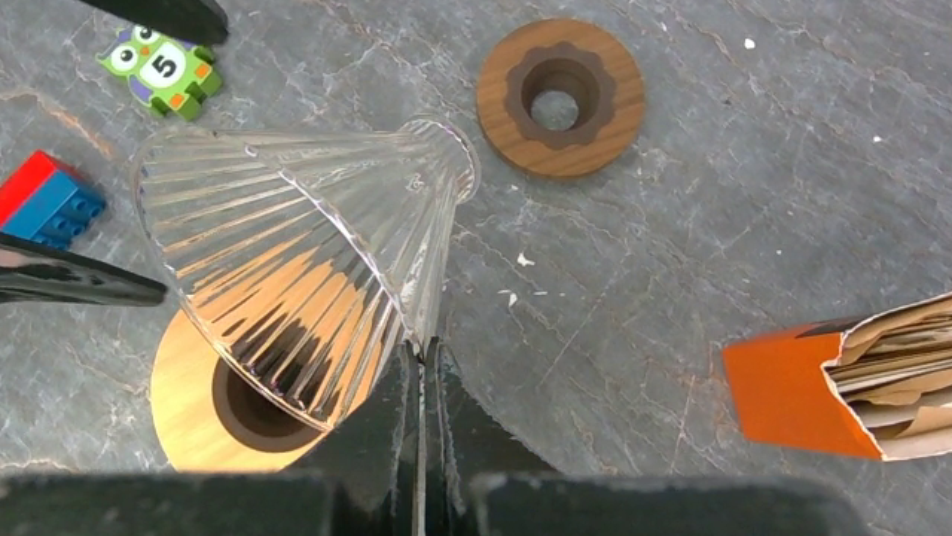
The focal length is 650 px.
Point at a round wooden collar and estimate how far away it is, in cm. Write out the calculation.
Pixel: (558, 55)
Endpoints: (476, 98), (644, 98)
Span in pixels = 644 - 476 = 168 px
True span ≈ 9.9 cm
Distance = focal length × true span / span in pixels = 650 × 9.9 / 168 = 38.3 cm
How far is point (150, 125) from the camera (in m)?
0.420
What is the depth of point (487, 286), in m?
0.395
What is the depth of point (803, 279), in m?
0.387
